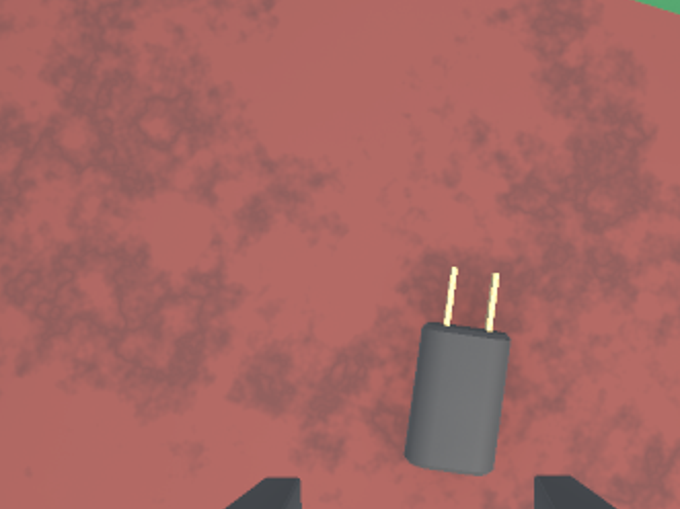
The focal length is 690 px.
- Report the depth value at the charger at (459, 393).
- Seen from the camera, the charger at (459, 393) lies at a depth of 7.9 inches.
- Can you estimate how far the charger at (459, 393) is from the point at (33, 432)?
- A straight line from the point at (33, 432) to the charger at (459, 393) would be 5.2 inches long.
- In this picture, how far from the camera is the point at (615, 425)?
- The scene depth at the point at (615, 425) is 8.3 inches.
